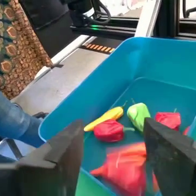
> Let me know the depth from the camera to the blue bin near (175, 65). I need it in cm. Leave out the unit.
23
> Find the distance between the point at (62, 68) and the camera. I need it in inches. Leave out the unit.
76
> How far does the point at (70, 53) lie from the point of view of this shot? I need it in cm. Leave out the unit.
214
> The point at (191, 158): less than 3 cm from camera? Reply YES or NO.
NO
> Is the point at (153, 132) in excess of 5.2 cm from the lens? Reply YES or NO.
YES
